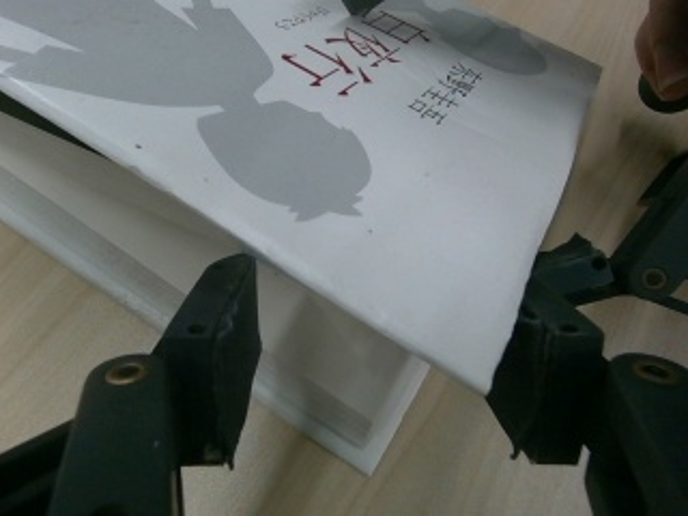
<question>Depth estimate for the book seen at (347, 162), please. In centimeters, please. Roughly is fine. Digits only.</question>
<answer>8</answer>
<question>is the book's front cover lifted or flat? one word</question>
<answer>lifted</answer>
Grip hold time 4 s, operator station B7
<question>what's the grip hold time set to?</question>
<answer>4 s</answer>
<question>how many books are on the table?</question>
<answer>one</answer>
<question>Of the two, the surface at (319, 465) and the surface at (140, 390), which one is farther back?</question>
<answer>surface at (319, 465)</answer>
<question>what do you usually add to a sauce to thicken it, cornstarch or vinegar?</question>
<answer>cornstarch</answer>
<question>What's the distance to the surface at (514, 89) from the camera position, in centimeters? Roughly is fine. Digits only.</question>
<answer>11</answer>
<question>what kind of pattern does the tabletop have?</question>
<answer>light wood grain</answer>
